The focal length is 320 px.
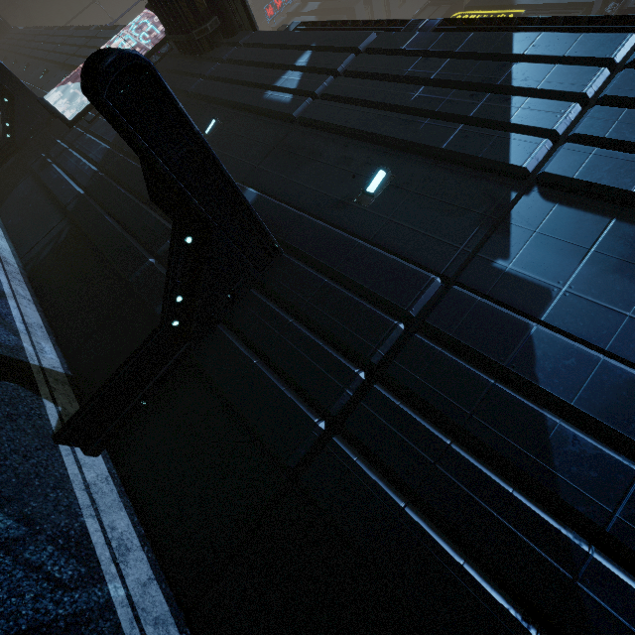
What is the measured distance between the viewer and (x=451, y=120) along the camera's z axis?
6438 mm

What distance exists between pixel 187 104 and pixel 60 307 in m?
8.44

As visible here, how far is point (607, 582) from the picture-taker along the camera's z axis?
293 cm

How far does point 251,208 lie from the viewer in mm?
5215

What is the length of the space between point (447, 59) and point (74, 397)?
11.0 m

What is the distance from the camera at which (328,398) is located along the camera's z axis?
4.63 m

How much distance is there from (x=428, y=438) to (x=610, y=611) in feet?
6.64

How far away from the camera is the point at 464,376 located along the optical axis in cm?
414

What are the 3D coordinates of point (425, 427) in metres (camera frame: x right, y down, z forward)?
(1.37, 1.39, 4.03)

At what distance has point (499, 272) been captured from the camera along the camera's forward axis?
15.8 ft

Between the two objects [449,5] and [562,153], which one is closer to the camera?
[562,153]

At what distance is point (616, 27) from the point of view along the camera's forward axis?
6535mm

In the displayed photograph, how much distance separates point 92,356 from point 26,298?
3.58 m

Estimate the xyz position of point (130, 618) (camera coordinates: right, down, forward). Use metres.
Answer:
(-2.19, 3.52, 3.71)

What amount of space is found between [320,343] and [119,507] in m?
4.06

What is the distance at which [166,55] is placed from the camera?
1436 centimetres

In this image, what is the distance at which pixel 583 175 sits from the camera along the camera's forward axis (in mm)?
4828

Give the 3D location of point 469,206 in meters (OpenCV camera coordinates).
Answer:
(2.65, -1.92, 5.52)

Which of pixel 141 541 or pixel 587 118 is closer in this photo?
pixel 141 541

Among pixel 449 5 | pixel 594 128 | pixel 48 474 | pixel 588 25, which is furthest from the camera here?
pixel 449 5

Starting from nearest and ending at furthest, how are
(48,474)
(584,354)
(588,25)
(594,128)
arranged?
(584,354)
(48,474)
(594,128)
(588,25)

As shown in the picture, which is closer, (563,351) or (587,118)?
(563,351)

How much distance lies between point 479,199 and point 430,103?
2.84 m
